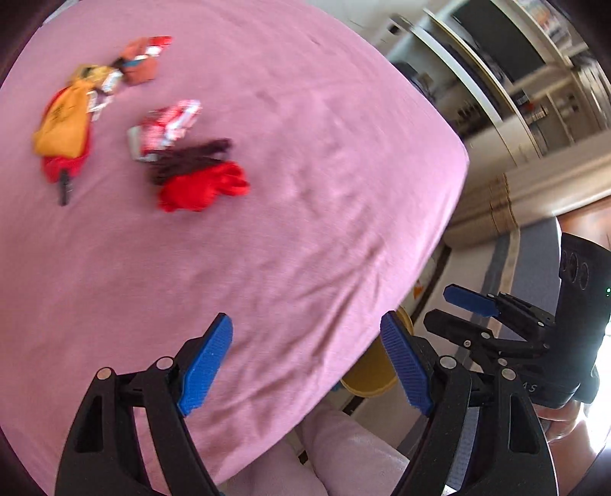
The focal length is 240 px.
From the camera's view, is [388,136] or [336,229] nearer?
[336,229]

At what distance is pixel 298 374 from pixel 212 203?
211 mm

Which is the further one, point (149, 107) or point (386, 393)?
point (386, 393)

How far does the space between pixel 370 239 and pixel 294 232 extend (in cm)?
10.7

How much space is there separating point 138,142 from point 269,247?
22.1 cm

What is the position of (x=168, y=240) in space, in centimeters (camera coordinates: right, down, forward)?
(-14.5, -1.6, 21.8)

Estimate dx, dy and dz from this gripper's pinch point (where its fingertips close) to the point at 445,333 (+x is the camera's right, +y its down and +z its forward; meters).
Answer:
(0.098, 0.019, 0.006)

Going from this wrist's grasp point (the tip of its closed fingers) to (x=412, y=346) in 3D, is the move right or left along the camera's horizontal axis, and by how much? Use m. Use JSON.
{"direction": "right", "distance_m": 0.043}

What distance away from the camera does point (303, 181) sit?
289 millimetres

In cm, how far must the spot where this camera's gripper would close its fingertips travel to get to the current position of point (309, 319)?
13.2

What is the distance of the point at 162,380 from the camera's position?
0.060 metres

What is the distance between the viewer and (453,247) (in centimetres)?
106.2

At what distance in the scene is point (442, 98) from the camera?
1030 mm

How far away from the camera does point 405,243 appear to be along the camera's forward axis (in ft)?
1.098

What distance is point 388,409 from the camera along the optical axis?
0.645 m

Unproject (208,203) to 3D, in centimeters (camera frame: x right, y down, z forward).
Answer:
(-9.7, -5.3, 21.7)

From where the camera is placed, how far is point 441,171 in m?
0.416

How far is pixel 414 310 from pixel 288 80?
1.010 meters

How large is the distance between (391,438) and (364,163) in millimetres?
760

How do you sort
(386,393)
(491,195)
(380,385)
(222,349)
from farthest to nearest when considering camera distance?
(491,195), (386,393), (380,385), (222,349)

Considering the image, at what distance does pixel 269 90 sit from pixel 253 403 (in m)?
0.425

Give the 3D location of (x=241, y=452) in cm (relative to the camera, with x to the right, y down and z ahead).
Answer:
(-7.3, 22.3, 18.9)

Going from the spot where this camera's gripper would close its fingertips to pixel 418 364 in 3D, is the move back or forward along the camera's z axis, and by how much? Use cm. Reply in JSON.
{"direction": "back", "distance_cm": 5.9}

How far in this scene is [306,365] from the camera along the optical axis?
0.242 meters

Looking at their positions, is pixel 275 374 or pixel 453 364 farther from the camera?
pixel 275 374

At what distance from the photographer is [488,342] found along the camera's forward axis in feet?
0.349

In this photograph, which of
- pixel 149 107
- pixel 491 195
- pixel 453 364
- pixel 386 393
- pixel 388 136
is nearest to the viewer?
pixel 453 364
